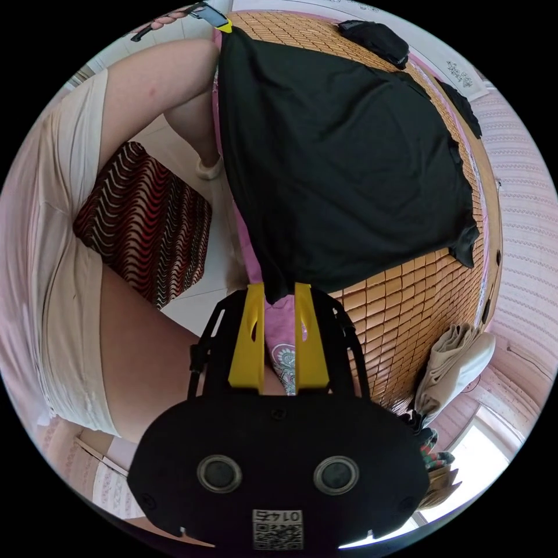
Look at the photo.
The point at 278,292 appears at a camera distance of 274 mm.
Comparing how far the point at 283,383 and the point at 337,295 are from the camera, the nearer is the point at 337,295.
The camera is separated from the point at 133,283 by 311 mm.
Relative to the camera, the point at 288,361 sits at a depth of 369 mm.
